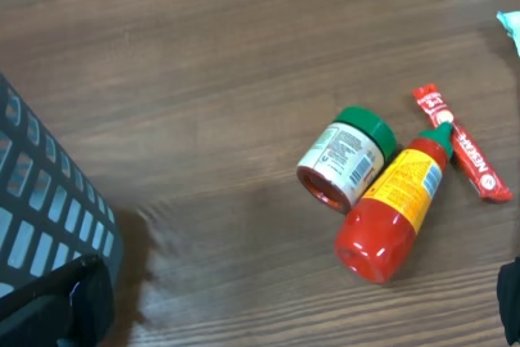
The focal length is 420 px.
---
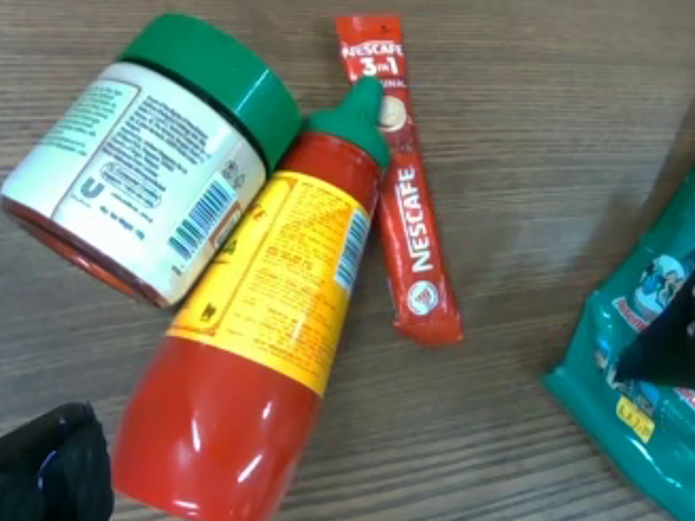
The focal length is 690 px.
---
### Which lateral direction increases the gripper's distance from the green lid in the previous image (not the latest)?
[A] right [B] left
B

